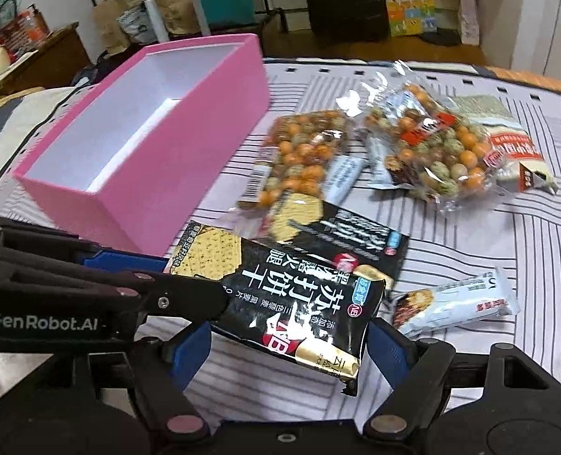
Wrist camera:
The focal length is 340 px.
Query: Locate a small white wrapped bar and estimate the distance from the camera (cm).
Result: <457, 296>, 21.4 cm
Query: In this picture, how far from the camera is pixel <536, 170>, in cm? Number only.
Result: 26.5
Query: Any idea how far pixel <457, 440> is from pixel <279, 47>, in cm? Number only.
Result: 171.8
